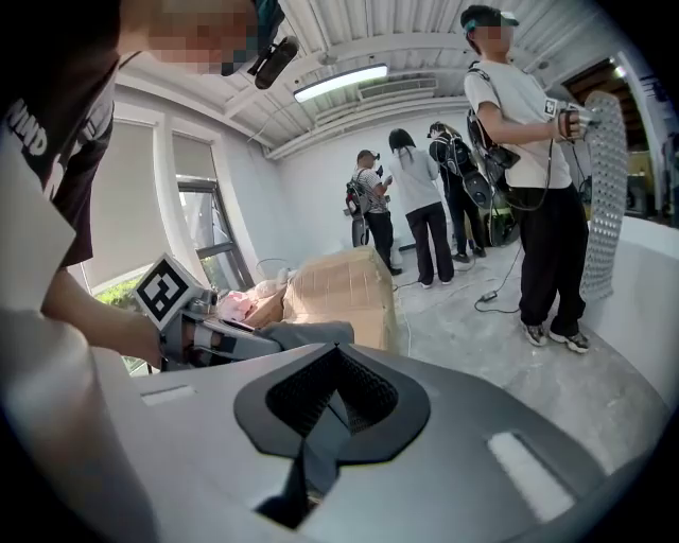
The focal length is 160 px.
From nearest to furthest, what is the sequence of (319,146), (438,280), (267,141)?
(438,280), (267,141), (319,146)

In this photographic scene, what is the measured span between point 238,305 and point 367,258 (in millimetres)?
793

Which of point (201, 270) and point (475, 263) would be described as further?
point (475, 263)

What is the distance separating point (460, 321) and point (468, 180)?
1.41 meters

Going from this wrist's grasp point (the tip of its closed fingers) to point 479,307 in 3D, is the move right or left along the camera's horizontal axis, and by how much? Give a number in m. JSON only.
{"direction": "right", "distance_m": 1.040}

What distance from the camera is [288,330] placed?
21.2 cm

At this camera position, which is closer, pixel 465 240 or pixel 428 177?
pixel 428 177

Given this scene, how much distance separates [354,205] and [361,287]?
144.7cm

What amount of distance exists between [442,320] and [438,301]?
10.11 inches

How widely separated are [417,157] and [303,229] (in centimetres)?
242.5

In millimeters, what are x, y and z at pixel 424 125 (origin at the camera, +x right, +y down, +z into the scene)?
(1512, -2556, 2160)

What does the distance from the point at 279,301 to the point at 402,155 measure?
4.971 ft

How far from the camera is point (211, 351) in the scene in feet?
0.46

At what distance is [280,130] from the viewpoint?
89.04 inches

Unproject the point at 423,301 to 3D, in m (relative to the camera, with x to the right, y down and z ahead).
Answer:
(0.723, 0.313, 1.308)

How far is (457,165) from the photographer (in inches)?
49.60

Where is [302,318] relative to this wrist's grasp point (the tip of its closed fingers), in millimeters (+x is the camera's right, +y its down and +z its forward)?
(-191, 216, 683)

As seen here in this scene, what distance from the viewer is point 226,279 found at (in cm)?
183.4

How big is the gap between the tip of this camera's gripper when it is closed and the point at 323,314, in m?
0.71

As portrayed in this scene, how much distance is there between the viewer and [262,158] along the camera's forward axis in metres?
2.35

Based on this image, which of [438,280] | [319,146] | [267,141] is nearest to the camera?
[438,280]

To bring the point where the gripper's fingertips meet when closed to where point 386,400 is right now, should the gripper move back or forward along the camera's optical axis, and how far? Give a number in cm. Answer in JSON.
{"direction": "back", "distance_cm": 4.4}

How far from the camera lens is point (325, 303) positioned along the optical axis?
0.82 meters

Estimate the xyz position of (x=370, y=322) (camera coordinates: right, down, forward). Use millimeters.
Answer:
(115, 224, 608)

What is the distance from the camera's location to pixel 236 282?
6.482ft

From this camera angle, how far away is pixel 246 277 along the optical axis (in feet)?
6.45

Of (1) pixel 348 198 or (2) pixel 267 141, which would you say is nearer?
(1) pixel 348 198
